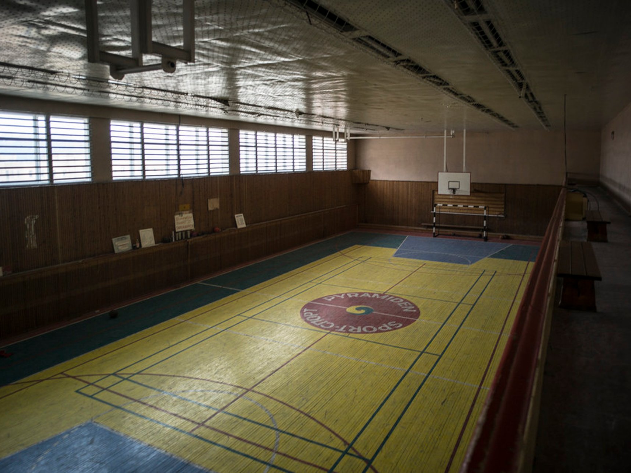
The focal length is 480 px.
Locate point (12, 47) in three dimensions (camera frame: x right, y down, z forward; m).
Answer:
(-3.43, -2.14, 5.37)

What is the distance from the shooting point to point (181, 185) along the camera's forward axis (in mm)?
12123

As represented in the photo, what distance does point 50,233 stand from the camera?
9197mm

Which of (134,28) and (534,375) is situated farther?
(134,28)

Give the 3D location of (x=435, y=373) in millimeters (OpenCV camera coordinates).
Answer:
(1697, 1930, 6747)

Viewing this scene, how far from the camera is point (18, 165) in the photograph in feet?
30.0

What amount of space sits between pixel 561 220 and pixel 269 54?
3.86 metres

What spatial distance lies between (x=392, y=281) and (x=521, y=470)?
11055 millimetres

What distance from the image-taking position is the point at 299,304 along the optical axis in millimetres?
10131

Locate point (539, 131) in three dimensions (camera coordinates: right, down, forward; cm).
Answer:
(883, -414, 1889)

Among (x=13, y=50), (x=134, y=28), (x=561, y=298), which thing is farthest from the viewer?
(x=13, y=50)

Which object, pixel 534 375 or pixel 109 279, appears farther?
pixel 109 279

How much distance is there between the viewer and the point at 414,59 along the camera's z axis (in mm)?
6158

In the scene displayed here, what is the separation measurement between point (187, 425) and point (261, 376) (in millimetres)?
1447

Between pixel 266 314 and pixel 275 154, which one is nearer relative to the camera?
pixel 266 314

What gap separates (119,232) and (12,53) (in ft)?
17.6

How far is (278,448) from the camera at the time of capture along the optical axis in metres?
4.96

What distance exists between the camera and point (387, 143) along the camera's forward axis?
21821 mm

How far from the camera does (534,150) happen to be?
1900 centimetres

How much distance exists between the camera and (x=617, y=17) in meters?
4.08

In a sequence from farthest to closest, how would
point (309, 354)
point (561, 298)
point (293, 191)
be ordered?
point (293, 191) > point (309, 354) > point (561, 298)

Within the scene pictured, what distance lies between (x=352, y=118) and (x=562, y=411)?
1247cm

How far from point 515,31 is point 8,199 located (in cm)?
848
